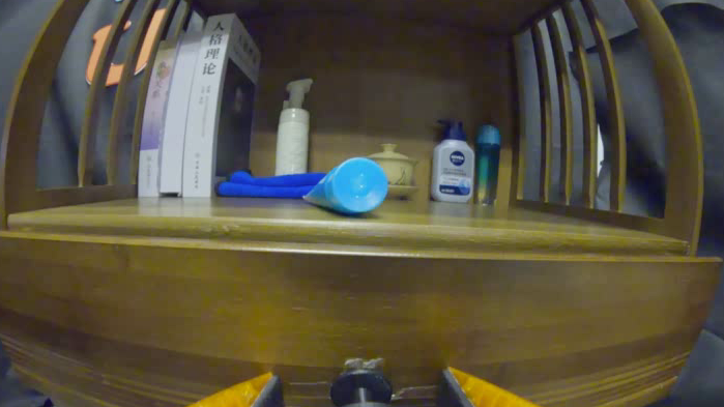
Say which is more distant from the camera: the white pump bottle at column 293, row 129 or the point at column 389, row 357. white pump bottle at column 293, row 129
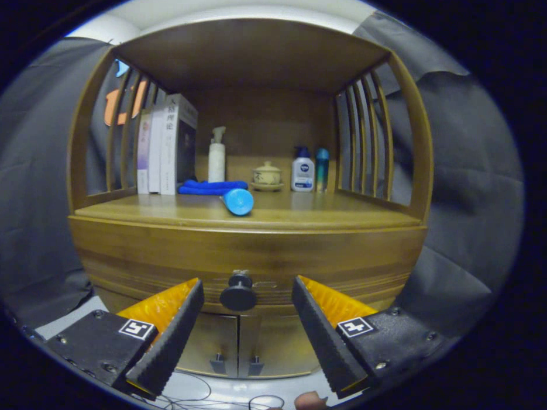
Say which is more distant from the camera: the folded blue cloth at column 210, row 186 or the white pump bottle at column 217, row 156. white pump bottle
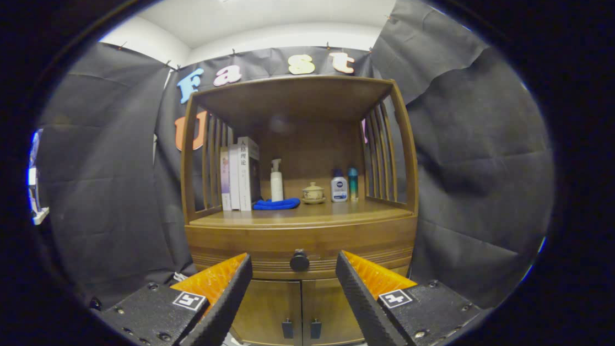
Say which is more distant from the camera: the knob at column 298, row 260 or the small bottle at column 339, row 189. small bottle
